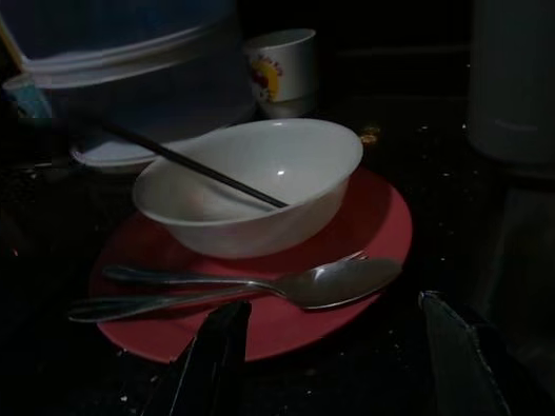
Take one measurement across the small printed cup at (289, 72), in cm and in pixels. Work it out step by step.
Real span ≈ 7.3 cm
Endpoints: (251, 75), (317, 71)
Span in the image = sqrt((317 - 251)^2 + (75 - 71)^2) = 66 px
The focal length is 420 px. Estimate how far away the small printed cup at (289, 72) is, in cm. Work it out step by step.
Distance from the camera = focal length * real span / span in the image = 420 * 7.3 / 66 = 46.5 cm
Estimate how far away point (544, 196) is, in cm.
33.5
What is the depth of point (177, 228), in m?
0.245
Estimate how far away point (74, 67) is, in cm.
39.1
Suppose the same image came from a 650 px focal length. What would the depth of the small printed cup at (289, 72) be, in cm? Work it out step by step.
Distance from the camera = focal length * real span / span in the image = 650 * 7.3 / 66 = 71.9 cm
